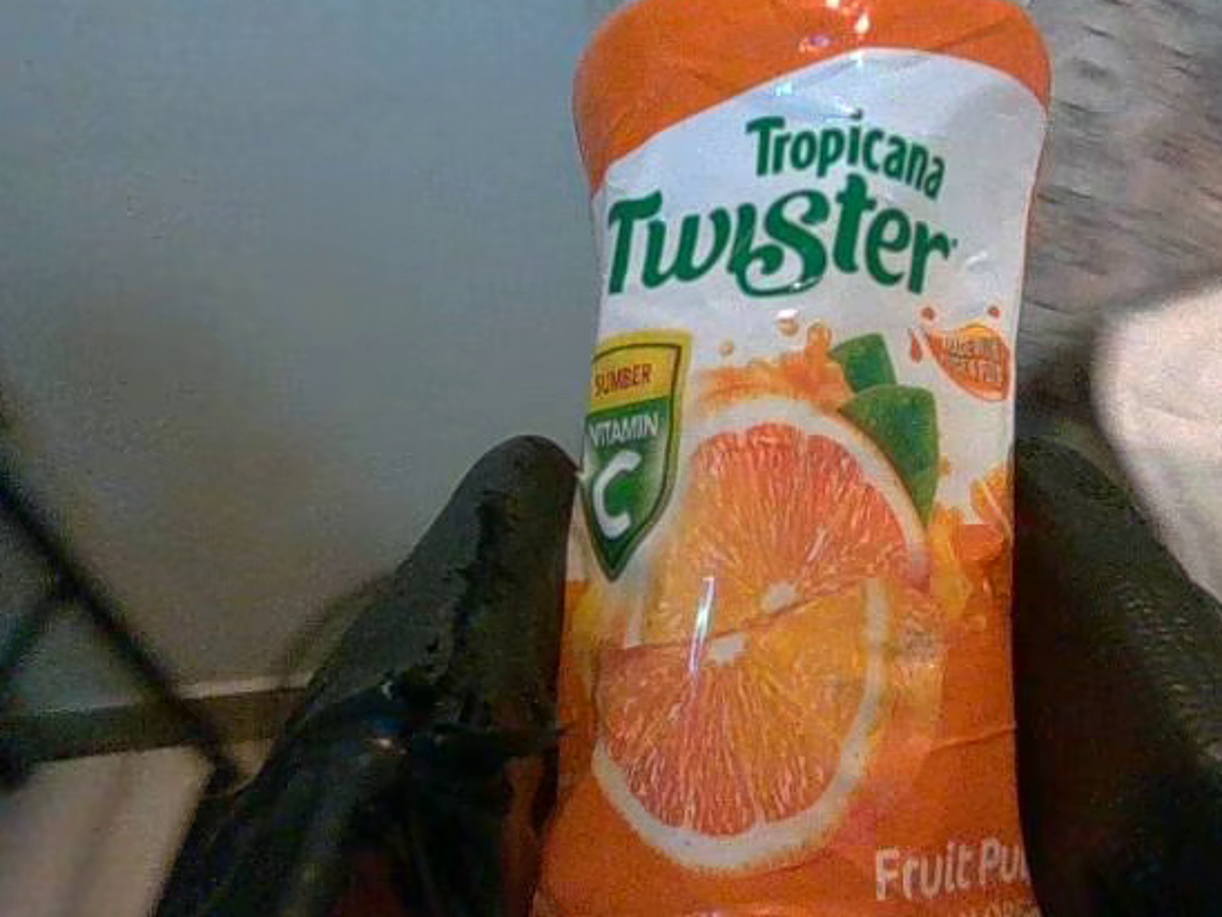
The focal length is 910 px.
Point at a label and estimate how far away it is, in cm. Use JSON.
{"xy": [801, 529], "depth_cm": 7.3}
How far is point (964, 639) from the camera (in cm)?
7.4
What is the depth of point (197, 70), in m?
0.62
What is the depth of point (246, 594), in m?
0.89
